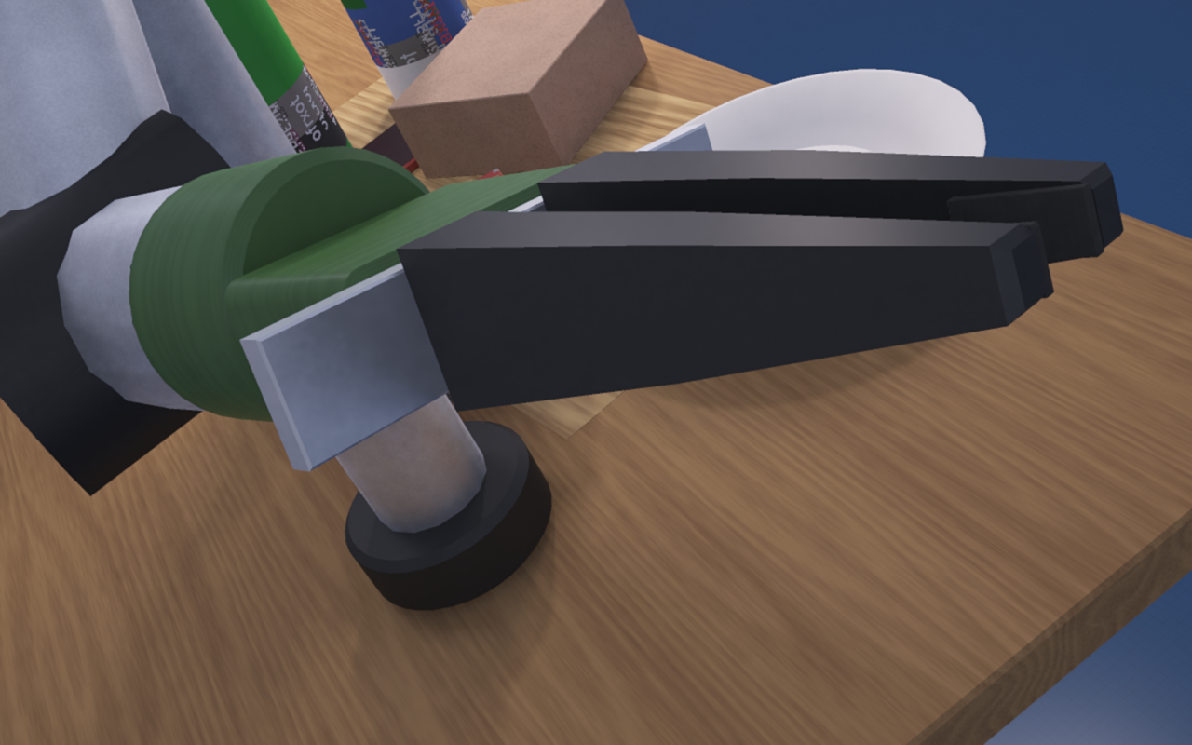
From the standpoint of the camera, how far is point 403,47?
101.9cm

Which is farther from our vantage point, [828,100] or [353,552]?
[828,100]

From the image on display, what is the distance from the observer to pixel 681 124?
86.7 centimetres

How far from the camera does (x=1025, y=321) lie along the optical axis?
0.598 metres

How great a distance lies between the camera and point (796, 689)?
0.496 meters

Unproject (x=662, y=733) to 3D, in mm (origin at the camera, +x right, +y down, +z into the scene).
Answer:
(26, 138, 505)

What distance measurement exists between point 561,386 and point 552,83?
27.36 inches

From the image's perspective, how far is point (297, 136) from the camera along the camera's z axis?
751 millimetres

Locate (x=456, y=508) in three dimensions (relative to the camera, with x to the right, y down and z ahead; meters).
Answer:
(-0.063, 0.062, 0.595)

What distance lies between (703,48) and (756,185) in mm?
2764

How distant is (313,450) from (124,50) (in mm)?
214

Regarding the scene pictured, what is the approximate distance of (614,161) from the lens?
231 mm

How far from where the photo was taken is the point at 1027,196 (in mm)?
164

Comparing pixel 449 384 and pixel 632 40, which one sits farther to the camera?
pixel 632 40

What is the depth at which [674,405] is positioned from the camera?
2.136 feet

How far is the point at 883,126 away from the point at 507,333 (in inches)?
23.27

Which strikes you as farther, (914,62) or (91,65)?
(914,62)
